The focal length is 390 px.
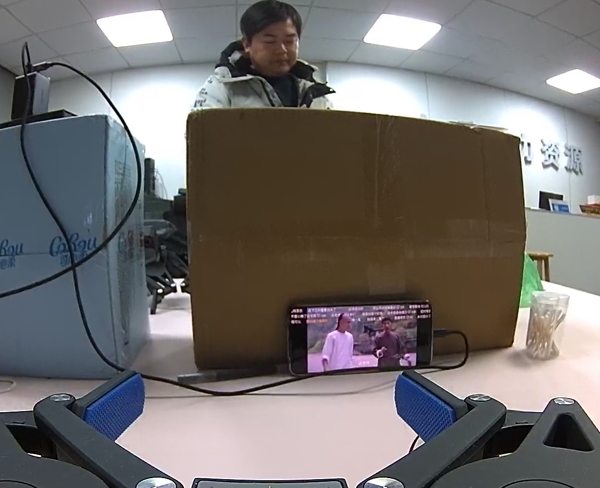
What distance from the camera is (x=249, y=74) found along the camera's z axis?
4.191 feet

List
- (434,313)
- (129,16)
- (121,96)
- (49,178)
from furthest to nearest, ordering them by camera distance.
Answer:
(121,96) → (129,16) → (434,313) → (49,178)

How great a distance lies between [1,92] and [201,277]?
4127 mm

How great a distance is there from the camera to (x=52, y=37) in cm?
259.7

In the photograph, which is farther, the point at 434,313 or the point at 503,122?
the point at 503,122

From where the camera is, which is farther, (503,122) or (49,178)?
(503,122)

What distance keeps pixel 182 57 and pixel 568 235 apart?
4147 mm

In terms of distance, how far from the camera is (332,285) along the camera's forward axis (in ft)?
1.356

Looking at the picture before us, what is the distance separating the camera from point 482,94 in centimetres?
424.2

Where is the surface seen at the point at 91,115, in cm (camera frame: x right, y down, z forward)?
(-20.6, -13.4, 33.7)

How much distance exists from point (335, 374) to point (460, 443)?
1.116 feet

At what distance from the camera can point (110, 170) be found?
1.157ft

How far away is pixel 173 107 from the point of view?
3881mm

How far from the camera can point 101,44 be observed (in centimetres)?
299.4

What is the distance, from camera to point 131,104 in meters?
3.806

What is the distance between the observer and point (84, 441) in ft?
0.212

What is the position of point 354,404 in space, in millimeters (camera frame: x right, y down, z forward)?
(51, 142, 326)

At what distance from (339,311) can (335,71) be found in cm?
418.8

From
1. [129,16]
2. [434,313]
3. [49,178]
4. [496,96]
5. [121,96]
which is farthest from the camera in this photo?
[496,96]

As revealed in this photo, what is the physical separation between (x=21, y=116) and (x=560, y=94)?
18.226 feet

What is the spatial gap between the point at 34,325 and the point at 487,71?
4769 mm

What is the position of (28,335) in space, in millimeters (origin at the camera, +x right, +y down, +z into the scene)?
(-289, 93, 333)

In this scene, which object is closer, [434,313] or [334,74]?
[434,313]
